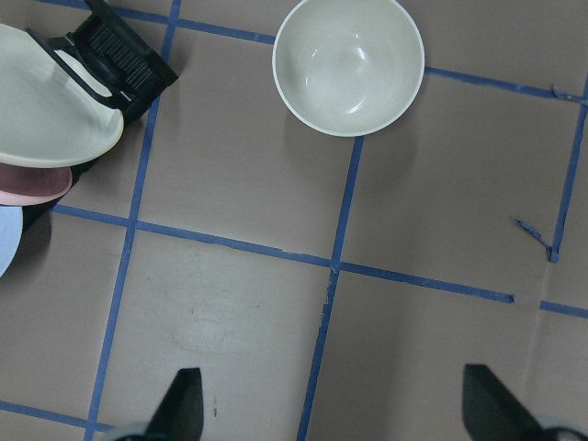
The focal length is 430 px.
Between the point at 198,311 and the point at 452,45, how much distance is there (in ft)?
1.352

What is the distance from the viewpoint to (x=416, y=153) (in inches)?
18.96

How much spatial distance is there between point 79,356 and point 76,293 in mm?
72

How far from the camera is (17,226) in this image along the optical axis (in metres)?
0.449

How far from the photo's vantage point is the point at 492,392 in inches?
4.68

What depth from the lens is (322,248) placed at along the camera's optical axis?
19.18 inches

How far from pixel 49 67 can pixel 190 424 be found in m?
0.468

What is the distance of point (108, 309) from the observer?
490 mm

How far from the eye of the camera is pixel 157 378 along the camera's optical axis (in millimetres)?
491

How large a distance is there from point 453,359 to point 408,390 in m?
0.062

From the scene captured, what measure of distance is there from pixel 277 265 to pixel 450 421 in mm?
267

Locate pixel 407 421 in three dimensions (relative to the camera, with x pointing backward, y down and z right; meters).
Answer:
(-0.493, 0.232, 0.121)

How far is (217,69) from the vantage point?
1.572 ft

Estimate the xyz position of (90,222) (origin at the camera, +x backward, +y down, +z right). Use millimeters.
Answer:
(-488, 4, -240)

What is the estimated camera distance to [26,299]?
1.608ft

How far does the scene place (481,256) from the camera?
48.5 centimetres

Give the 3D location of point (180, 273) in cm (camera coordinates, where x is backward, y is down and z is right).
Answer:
(-48.9, 6.1, -13.8)

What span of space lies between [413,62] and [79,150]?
1.110 ft
